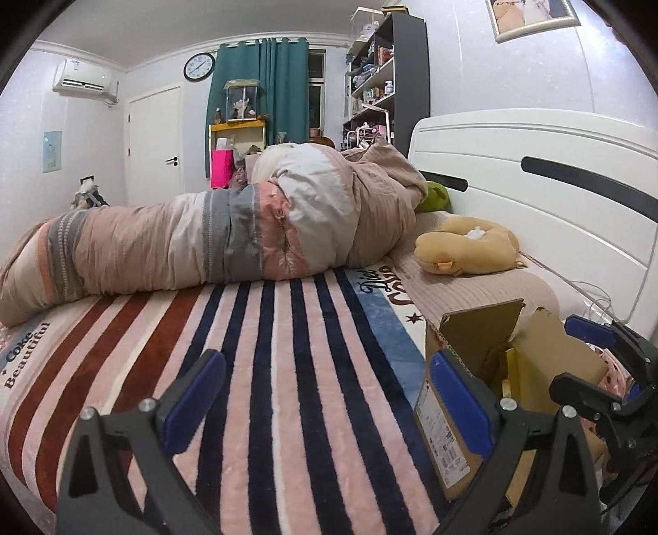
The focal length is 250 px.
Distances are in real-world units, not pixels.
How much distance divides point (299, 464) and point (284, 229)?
21.05 inches

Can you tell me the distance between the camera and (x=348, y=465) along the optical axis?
243mm

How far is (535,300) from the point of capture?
1.247ft

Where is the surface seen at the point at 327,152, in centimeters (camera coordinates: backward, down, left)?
(-61.8, -33.8, 0.2)

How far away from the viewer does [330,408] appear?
12.85 inches

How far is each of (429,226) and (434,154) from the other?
60.9cm

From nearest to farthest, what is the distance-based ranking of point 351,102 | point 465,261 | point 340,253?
1. point 465,261
2. point 340,253
3. point 351,102

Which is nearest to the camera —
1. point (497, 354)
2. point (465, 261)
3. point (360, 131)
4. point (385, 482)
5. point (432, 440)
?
point (385, 482)

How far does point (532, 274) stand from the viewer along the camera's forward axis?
0.455 m

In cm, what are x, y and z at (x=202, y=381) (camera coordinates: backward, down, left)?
(-8.5, 4.1, 5.0)

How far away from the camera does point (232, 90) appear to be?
203.8 centimetres

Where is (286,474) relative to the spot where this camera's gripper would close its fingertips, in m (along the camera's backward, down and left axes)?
(-0.097, 0.196, 0.049)

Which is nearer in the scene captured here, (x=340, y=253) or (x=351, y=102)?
(x=340, y=253)

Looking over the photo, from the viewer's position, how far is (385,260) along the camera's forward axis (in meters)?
0.791

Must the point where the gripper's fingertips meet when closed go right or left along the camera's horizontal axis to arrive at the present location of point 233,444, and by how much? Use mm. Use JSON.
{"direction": "left", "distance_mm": 122}

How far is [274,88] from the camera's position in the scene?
222.1 centimetres

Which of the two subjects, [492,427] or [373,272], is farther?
[373,272]

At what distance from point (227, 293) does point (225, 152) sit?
2215 mm

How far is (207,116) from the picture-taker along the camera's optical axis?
2.200 meters

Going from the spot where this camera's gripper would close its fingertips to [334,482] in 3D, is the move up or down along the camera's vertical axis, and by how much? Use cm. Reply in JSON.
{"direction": "down", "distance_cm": 20.1}

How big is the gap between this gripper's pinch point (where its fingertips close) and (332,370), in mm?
291

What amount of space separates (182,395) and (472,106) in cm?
144.5

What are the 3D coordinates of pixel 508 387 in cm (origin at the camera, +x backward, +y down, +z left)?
(-25.1, 14.6, -24.3)

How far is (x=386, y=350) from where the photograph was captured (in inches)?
17.30

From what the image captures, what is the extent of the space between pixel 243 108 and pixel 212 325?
2.633m

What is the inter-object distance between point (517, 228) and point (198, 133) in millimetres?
3178

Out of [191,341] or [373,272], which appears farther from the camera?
[373,272]
